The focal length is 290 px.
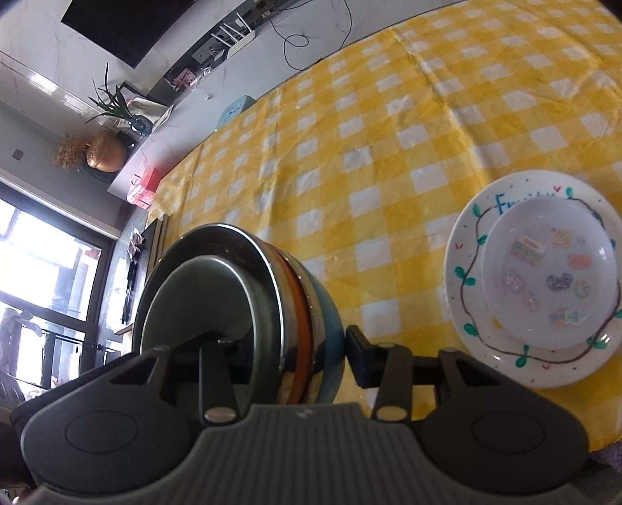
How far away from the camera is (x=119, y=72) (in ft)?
4.237

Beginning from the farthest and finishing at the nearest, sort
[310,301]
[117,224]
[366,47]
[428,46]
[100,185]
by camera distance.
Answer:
[117,224] → [100,185] → [366,47] → [428,46] → [310,301]

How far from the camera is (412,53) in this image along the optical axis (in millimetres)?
299

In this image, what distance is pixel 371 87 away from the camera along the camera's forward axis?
1.045 ft

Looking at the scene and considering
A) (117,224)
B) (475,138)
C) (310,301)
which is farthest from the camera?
(117,224)

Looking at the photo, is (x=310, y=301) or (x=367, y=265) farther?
(x=367, y=265)

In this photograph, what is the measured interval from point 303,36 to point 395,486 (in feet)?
5.160

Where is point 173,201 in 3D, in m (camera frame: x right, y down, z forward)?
(-0.272, -0.124, 0.544)

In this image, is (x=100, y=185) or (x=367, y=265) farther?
(x=100, y=185)

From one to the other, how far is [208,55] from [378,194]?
5.733 feet

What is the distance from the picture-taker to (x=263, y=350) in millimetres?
98

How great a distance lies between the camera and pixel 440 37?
10.97 inches

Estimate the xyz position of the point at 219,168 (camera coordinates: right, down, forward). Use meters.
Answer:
(-0.150, -0.161, 0.468)

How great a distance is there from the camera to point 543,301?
0.133 metres

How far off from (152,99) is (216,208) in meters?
1.824

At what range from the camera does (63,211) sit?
1.745 m

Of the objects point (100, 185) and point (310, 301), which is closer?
point (310, 301)

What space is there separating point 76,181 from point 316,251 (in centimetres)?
254.9

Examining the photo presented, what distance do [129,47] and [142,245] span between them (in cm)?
153.5

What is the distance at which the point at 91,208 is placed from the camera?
6.460ft

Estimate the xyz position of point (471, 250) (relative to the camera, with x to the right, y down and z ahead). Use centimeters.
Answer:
(11.0, -0.8, 17.3)

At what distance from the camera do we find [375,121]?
0.292 meters

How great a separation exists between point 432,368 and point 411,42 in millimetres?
430
